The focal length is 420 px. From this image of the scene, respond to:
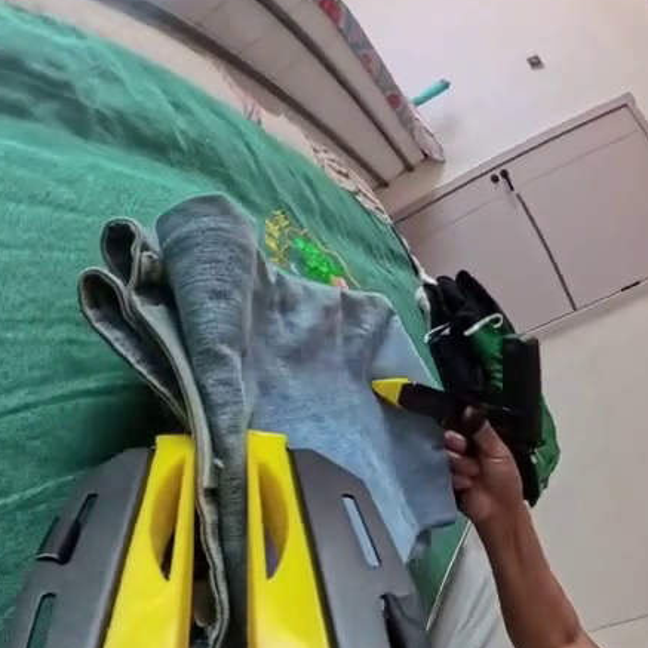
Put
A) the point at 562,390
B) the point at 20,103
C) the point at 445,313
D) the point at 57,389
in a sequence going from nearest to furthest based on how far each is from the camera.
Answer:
1. the point at 57,389
2. the point at 20,103
3. the point at 445,313
4. the point at 562,390

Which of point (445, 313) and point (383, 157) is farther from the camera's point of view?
point (383, 157)

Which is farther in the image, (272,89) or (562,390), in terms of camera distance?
(562,390)

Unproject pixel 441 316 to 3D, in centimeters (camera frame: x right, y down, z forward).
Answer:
(39.1, -3.6, 141.9)

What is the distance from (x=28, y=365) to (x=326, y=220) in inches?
33.80

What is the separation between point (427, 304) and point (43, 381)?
4.504 ft

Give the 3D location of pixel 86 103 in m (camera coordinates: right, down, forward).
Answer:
(-0.264, -0.290, 0.438)

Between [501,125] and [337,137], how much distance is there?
5.609ft

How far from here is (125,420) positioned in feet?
0.899

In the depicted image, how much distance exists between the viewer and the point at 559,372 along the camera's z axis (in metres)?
3.353

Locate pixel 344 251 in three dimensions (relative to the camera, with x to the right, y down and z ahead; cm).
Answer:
(5.2, -17.3, 102.2)

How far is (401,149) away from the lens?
338.2 cm

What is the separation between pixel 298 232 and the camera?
2.632 feet

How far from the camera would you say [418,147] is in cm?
351.3

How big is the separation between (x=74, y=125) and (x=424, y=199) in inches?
144.03

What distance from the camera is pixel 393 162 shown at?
354.3 cm

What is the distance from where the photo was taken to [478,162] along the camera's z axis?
360.3cm

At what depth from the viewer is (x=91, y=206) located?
36.2 centimetres

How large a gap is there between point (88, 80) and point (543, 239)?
3.745 metres

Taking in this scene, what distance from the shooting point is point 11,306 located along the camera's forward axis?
24.0 cm

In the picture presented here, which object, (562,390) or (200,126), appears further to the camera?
(562,390)

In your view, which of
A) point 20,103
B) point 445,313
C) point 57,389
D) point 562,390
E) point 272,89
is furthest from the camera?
point 562,390

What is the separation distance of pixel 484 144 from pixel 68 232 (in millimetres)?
3957
